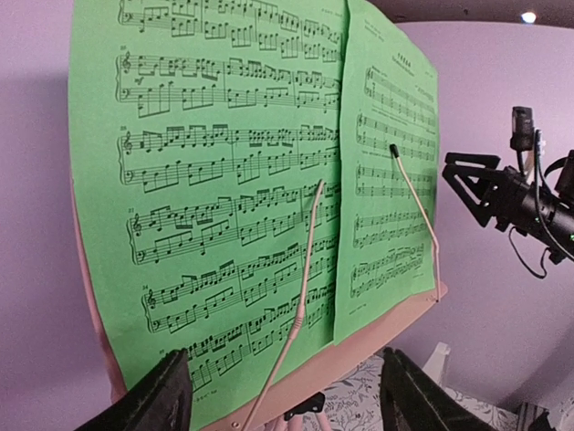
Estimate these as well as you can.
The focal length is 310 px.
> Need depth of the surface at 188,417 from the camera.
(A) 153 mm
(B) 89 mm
B
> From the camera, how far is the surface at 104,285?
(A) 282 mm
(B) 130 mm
B
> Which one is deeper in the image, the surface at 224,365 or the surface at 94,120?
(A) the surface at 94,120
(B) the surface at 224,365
B
